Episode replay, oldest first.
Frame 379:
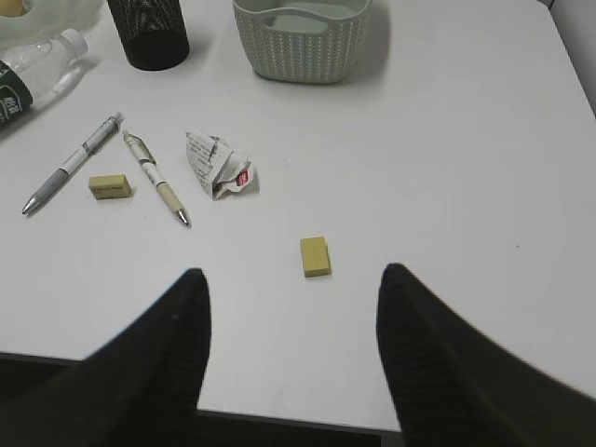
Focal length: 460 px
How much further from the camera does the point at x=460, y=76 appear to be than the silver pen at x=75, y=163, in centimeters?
The difference in camera distance, the point at x=460, y=76 minus the silver pen at x=75, y=163, is 7.9 centimeters.

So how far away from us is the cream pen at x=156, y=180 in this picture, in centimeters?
The cream pen at x=156, y=180 sits 43.7 centimeters from the camera.

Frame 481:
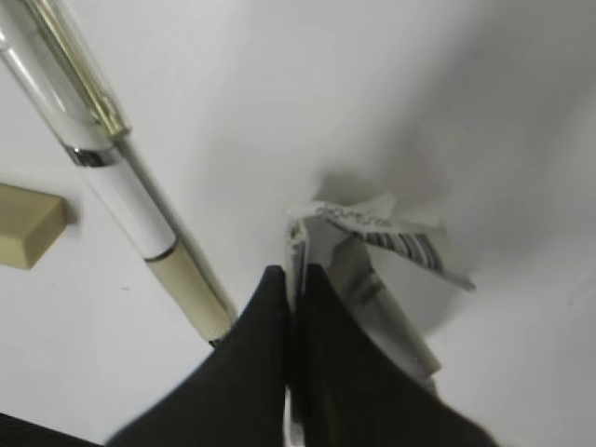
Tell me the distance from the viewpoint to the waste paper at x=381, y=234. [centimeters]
The waste paper at x=381, y=234 appears at a camera distance of 12.3 centimeters.

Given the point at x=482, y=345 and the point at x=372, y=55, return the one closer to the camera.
Looking at the point at x=482, y=345 and the point at x=372, y=55, the camera sits closer to the point at x=372, y=55.

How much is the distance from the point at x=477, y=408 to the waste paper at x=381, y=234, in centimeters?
The Euclidean distance from the point at x=477, y=408 to the waste paper at x=381, y=234 measures 9.7 centimeters.

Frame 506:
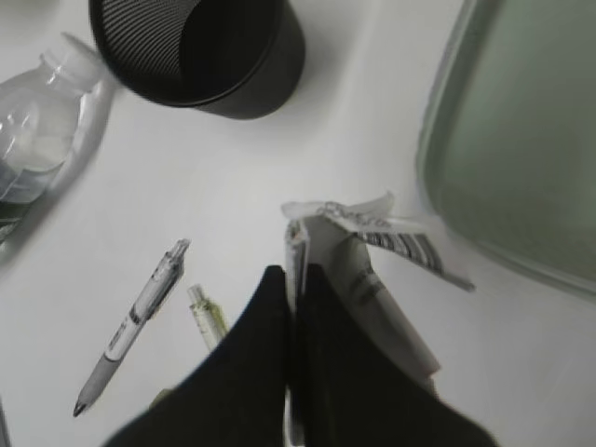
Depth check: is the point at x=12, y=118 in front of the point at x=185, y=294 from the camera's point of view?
Yes

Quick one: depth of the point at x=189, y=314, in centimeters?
The point at x=189, y=314 has a depth from the camera of 31.2 centimeters.

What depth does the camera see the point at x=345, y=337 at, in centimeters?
Looking through the camera, the point at x=345, y=337 is about 8.4 centimeters away.

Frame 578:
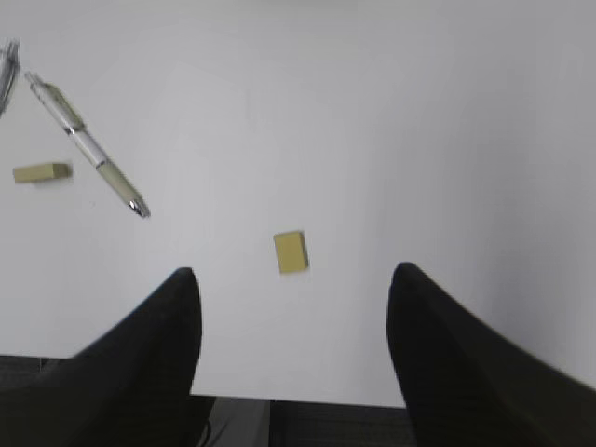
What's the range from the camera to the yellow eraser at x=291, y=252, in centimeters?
The yellow eraser at x=291, y=252 appears at a camera distance of 36.0 centimeters.

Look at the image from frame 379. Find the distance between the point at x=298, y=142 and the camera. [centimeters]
In camera coordinates, the point at x=298, y=142 has a depth of 47.6 centimeters.

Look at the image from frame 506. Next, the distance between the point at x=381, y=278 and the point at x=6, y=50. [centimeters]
The vector from the point at x=381, y=278 to the point at x=6, y=50 has a length of 28.5 centimeters.

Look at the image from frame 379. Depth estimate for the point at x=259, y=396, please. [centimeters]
Looking through the camera, the point at x=259, y=396 is about 32.2 centimeters away.

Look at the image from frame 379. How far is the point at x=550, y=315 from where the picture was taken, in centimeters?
The point at x=550, y=315 is at a depth of 35.5 centimeters.

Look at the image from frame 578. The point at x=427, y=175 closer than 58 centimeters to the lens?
Yes

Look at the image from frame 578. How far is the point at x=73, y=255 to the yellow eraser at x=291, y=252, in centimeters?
As the crow flies, the point at x=73, y=255 to the yellow eraser at x=291, y=252 is 17.9 centimeters.

